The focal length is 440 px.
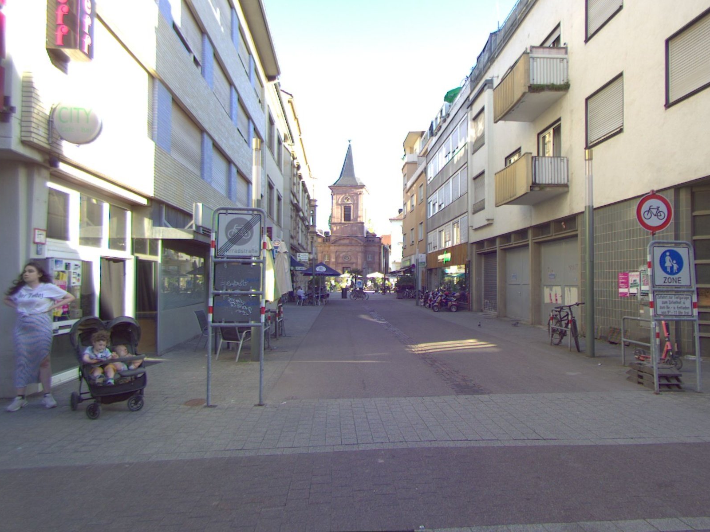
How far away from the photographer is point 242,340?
445 inches

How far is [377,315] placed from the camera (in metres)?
21.0

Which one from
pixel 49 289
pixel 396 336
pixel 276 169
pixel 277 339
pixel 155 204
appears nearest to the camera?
pixel 49 289

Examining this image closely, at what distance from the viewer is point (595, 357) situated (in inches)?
343

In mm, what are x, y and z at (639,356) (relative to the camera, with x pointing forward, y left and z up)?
(8573, -5811, -1777)

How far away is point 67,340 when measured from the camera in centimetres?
564

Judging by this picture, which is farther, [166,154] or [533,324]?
[533,324]

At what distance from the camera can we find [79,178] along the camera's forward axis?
748 centimetres

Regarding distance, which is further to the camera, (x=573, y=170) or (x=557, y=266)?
(x=557, y=266)

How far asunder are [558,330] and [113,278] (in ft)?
33.6

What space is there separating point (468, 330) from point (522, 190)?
4.64m

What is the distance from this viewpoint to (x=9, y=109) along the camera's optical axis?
5.67 meters

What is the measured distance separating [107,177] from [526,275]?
1440cm

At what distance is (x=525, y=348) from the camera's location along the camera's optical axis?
10029 millimetres

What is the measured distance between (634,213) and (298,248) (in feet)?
129

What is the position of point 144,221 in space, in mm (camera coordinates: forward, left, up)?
(9610, 4464, 917)

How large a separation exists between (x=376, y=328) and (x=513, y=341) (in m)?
4.76

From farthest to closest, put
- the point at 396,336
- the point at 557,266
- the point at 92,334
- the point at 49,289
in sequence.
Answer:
the point at 557,266
the point at 396,336
the point at 49,289
the point at 92,334

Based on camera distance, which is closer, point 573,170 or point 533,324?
point 573,170

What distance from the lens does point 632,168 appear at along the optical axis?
10448 mm

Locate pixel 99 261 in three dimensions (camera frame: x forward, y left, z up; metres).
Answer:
(8.52, 4.78, 0.08)

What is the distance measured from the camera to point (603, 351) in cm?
933

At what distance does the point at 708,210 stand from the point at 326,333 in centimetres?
983
